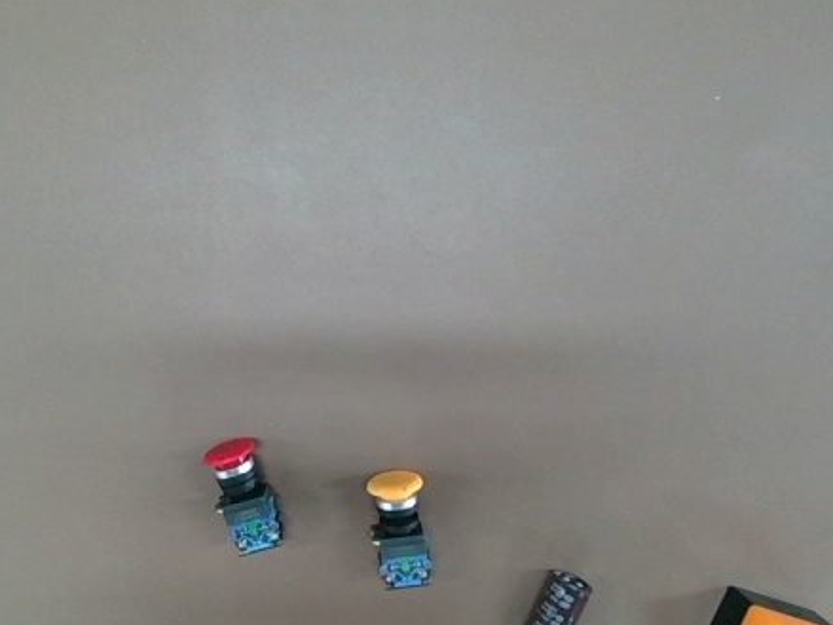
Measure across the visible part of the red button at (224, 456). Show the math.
Physical size ≈ 3.8 cm
Edges: (204, 465), (256, 444)
Apparent size = sqrt((256 - 204)^2 + (465 - 444)^2) = 56 px
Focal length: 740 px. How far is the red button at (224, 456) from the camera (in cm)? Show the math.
Distance from the camera = focal length * physical size / apparent size = 740 * 3.8 / 56 = 50.2 cm
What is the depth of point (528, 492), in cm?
53.3
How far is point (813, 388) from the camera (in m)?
0.506
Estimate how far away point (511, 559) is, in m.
0.546
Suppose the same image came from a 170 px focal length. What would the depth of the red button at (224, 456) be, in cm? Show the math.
Distance from the camera = focal length * physical size / apparent size = 170 * 3.8 / 56 = 11.5 cm
